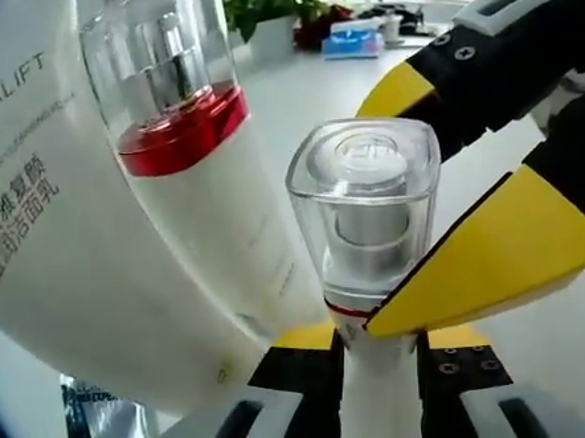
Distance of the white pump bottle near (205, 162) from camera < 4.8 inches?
yes
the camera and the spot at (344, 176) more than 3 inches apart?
no
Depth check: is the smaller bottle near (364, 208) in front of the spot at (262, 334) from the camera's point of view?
yes
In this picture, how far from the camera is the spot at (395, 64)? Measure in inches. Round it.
20 inches
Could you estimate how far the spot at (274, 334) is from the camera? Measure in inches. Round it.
5 inches
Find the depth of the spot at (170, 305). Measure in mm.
189 millimeters
